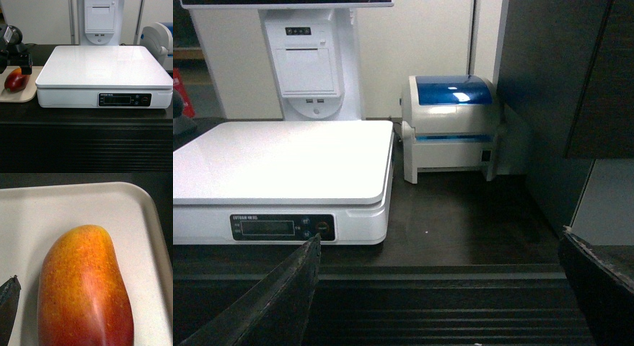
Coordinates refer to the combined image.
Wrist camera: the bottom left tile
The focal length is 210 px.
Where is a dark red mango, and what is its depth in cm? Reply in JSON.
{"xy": [85, 297], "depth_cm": 11.2}
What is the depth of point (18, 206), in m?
0.212
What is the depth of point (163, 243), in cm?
18.8
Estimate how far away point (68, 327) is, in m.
0.108
